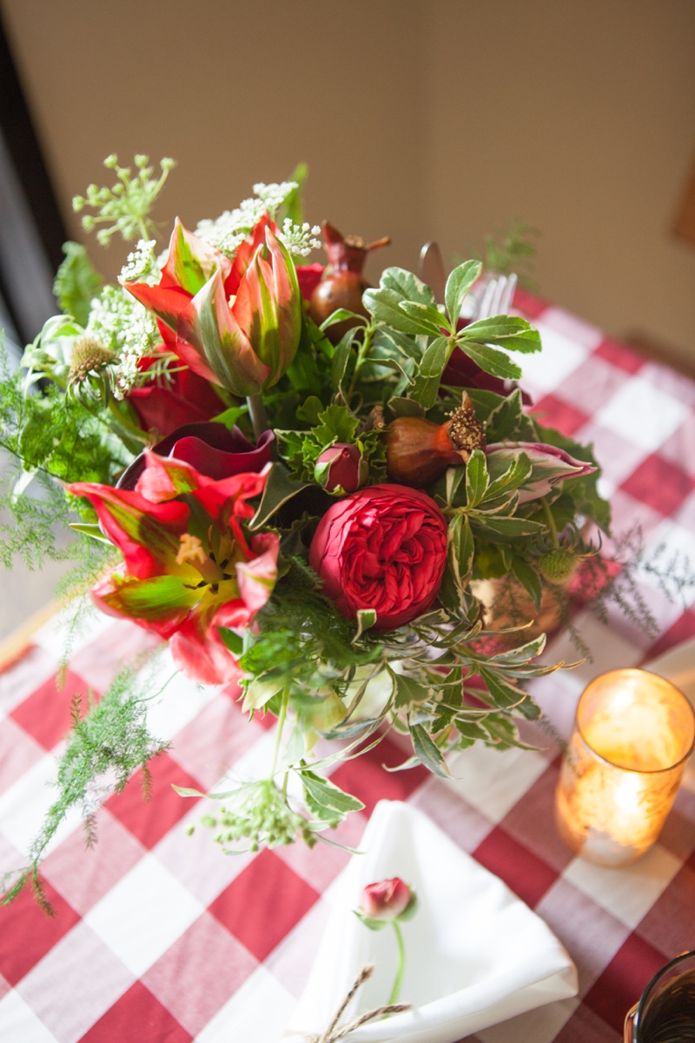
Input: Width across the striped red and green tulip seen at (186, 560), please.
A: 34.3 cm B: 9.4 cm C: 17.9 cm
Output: B
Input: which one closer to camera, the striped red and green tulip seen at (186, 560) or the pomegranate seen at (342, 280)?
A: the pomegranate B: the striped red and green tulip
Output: B
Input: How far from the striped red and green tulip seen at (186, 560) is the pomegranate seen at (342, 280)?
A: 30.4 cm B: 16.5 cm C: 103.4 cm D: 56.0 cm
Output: B
